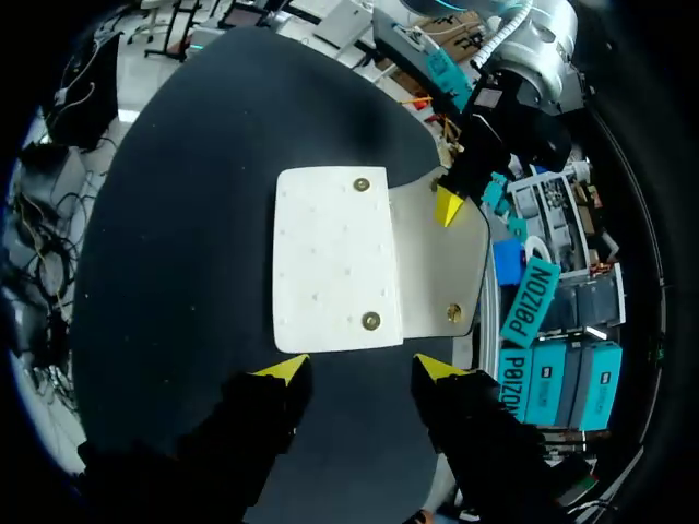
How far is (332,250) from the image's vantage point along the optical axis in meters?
0.235

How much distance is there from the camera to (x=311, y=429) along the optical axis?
10.06 inches

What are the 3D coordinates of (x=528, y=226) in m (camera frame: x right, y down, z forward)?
(1.933, -0.523, 2.157)

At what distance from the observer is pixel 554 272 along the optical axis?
0.666 metres

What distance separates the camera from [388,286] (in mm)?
231

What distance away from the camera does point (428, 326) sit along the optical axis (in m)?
0.234

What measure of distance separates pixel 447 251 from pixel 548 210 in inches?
107.64

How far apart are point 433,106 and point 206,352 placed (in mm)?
1576

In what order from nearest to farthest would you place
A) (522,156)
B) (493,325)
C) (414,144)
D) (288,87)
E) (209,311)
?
(522,156) → (209,311) → (288,87) → (414,144) → (493,325)

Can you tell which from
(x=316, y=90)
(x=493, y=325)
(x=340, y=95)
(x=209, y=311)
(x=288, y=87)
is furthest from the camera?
(x=493, y=325)

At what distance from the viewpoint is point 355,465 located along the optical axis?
0.934 feet

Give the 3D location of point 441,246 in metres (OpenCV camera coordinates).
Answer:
(0.083, -0.026, 0.231)

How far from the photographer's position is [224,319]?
21.6cm

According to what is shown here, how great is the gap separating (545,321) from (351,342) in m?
1.208

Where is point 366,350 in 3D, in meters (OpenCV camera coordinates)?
(0.007, 0.122, 0.340)

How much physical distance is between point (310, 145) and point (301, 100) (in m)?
0.110

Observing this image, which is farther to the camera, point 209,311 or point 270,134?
point 270,134

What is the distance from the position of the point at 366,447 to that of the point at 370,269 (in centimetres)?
30.6

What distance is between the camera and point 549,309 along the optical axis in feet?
2.977

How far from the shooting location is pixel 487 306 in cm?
87.2

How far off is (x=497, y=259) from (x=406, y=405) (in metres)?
0.769

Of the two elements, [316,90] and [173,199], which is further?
[316,90]
